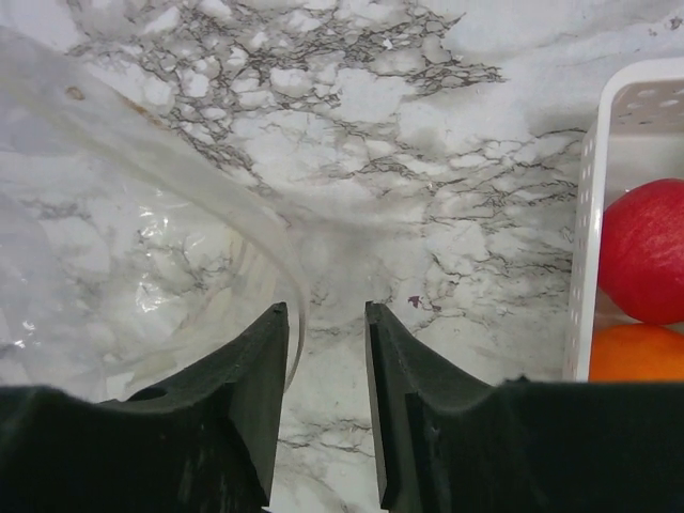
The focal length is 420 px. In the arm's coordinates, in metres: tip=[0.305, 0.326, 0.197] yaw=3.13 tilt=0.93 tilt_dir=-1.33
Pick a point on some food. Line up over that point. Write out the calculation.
Food: at (642, 235)
Where the gripper would land: (414, 289)
Error right in the picture ≈ 0.130 m
Error up in the picture ≈ 0.031 m
Picture right, in the arm's axes = (cos(yaw), sin(yaw)) = (cos(3.13), sin(3.13)) = (-1.000, 0.012)
Picture up, in the arm's axes = (-sin(yaw), cos(yaw)) = (-0.012, -1.000)
Move = error right * picture right + error up * picture up = 0.130 * (-1.000, 0.012) + 0.031 * (-0.012, -1.000) = (-0.130, -0.029) m
Target = tip + move = (0.305, 0.326) + (-0.130, -0.029) = (0.175, 0.297) m
Distance to move = sqrt((-0.130)^2 + (-0.029)^2) = 0.133 m
Lined up before the move (within 0.02 m)? 0.133 >= 0.02, so no
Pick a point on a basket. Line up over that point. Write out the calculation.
Basket: at (633, 146)
Where the gripper would land: (414, 289)
Error right in the picture ≈ 0.145 m
Error up in the picture ≈ 0.092 m
Picture right, in the arm's axes = (cos(yaw), sin(yaw)) = (cos(3.13), sin(3.13)) = (-1.000, 0.012)
Picture up, in the arm's axes = (-sin(yaw), cos(yaw)) = (-0.012, -1.000)
Move = error right * picture right + error up * picture up = 0.145 * (-1.000, 0.012) + 0.092 * (-0.012, -1.000) = (-0.146, -0.090) m
Target = tip + move = (0.305, 0.326) + (-0.146, -0.090) = (0.159, 0.236) m
Distance to move = sqrt((-0.146)^2 + (-0.090)^2) = 0.172 m
Lined up before the move (within 0.02 m)? 0.172 >= 0.02, so no
